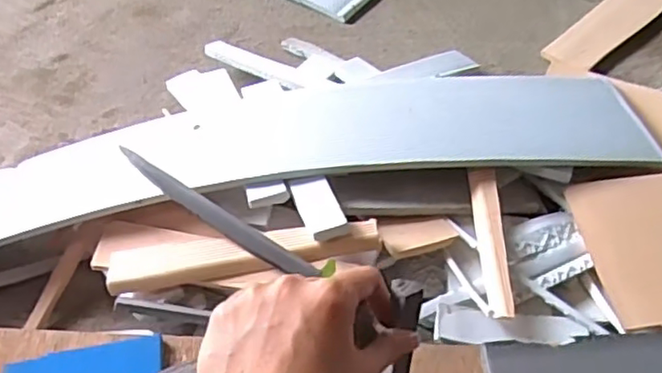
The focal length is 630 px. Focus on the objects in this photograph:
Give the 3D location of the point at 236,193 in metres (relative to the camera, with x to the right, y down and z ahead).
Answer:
(-0.105, 0.008, 0.688)

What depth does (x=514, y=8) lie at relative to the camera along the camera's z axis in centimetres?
105.5

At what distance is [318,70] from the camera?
899 millimetres

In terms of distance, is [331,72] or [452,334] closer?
[452,334]

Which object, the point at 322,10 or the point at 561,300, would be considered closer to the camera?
the point at 561,300

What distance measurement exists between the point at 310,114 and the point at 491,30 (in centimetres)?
40.1

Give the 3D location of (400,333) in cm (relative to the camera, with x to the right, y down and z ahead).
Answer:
(3.6, 7.8, 33.9)

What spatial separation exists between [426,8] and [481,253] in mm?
537

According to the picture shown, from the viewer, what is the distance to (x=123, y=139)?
716mm

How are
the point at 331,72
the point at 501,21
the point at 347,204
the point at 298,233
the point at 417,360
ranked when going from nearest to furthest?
the point at 417,360 → the point at 298,233 → the point at 347,204 → the point at 331,72 → the point at 501,21

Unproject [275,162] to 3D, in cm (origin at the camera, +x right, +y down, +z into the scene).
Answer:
(-6.3, -2.7, 70.9)

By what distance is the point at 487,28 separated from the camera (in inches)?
40.12

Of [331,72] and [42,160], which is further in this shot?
[331,72]

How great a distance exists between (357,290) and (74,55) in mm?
852

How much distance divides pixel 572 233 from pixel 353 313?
48.4 centimetres

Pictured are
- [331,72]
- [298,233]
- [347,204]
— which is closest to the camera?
[298,233]

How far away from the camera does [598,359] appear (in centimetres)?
57.1

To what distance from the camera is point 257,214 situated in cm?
69.4

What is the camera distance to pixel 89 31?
103.6cm

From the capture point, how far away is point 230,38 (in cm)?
101.3

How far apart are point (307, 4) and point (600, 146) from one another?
53.0 cm

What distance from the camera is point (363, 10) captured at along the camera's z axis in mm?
1041

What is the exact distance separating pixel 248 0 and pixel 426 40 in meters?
0.321
